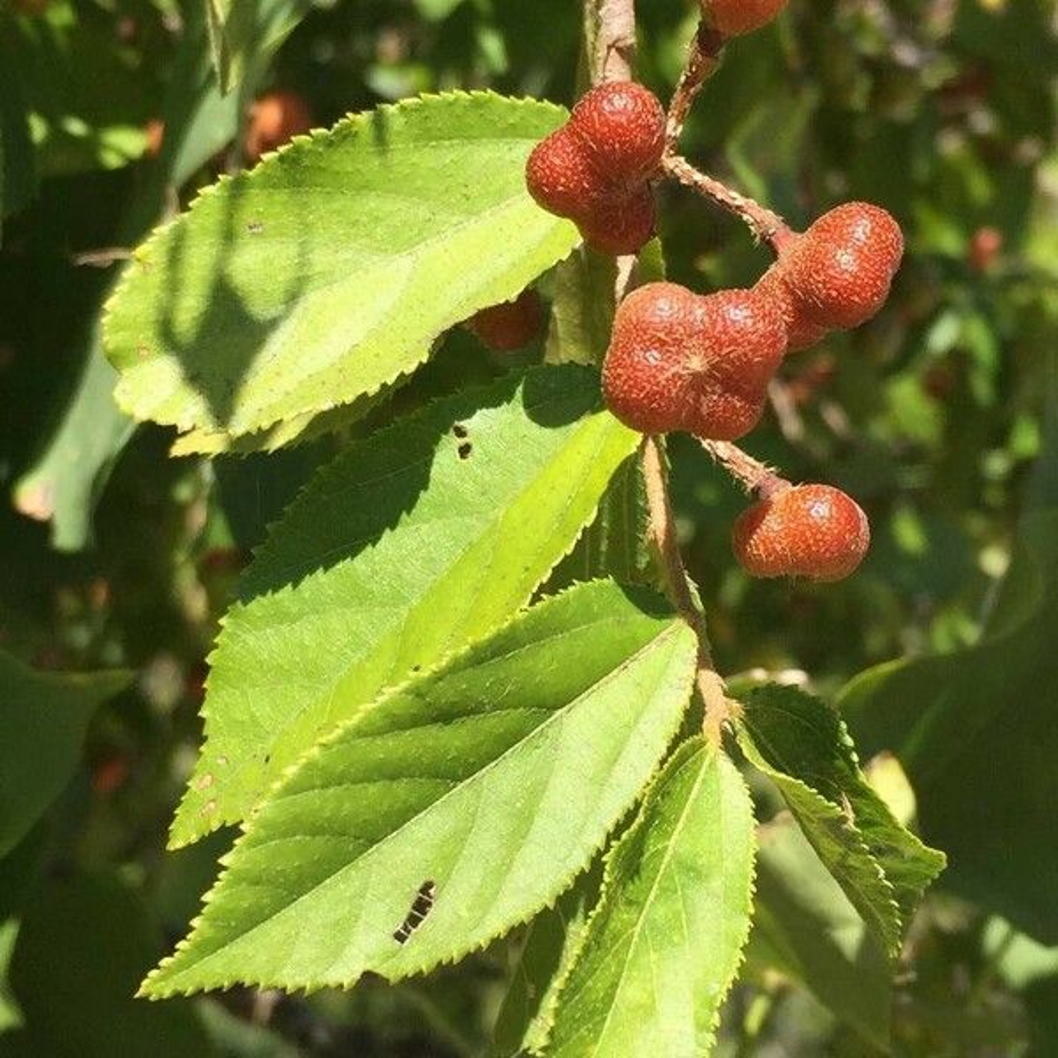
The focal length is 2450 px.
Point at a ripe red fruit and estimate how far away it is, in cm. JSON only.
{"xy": [692, 360], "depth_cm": 19.8}
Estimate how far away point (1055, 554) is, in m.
0.276
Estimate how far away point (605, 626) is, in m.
0.209
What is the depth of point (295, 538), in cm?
21.3
